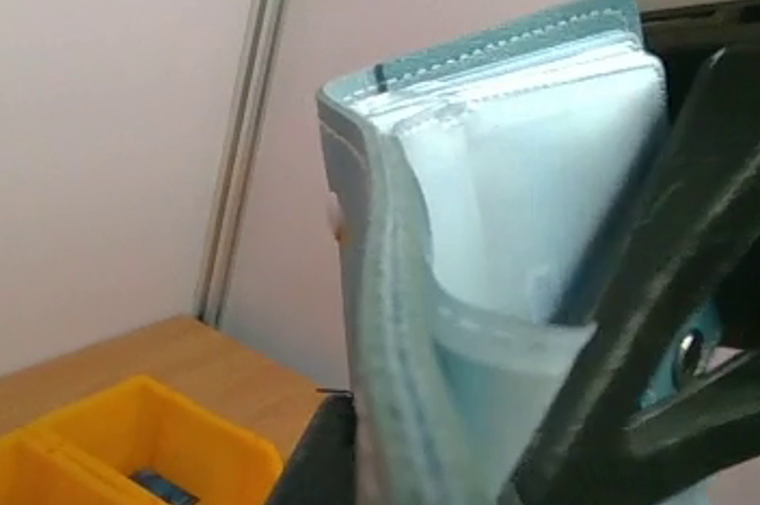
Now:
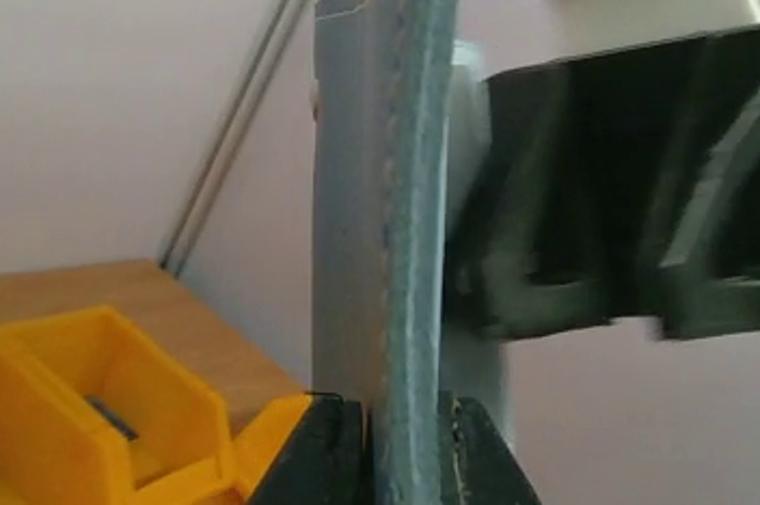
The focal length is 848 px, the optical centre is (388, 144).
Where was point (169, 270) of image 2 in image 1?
[207, 321]
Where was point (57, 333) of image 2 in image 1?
[94, 415]
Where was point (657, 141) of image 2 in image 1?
moved
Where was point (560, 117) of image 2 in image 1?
moved
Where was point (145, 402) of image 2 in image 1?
[199, 464]
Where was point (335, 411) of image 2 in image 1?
on the gripper
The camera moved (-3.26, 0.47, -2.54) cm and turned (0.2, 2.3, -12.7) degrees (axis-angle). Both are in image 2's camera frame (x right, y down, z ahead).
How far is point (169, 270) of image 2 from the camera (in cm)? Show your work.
Match in image 1: (207, 321)
Lens distortion: small
Corrected for the turn = (207, 321) rotated by (-0.2, -2.3, 12.7) degrees = (136, 278)
Disparity in x = 136 - 169 = -33 px
Pixels from centre = 136 - 388 = -252 px
Depth = (focal length * move right - pixels from centre * move ahead) / disparity = (848 * (-3.26) - (-252) * (-2.54)) / (-33) = (-2764.48 - 640.08) / (-33) = -3404.56 / (-33) = 103.2 cm
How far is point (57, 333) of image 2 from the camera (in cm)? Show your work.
Match in image 1: (94, 415)
Lens distortion: small
Corrected for the turn = (94, 415) rotated by (-0.2, -2.3, 12.7) degrees = (1, 346)
Disparity in x = 1 - 57 = -56 px
Pixels from centre = 1 - 388 = -387 px
Depth = (focal length * move right - pixels from centre * move ahead) / disparity = (848 * (-3.26) - (-387) * (-2.54)) / (-56) = (-2764.48 - 982.98) / (-56) = -3747.46 / (-56) = 66.9 cm
